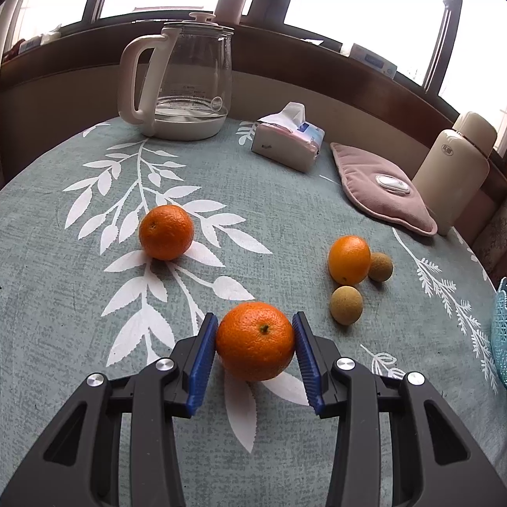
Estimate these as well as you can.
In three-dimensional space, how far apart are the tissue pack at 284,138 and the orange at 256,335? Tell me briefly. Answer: Roughly 288 mm.
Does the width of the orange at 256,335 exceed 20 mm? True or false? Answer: True.
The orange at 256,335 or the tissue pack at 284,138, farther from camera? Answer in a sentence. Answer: It's the tissue pack.
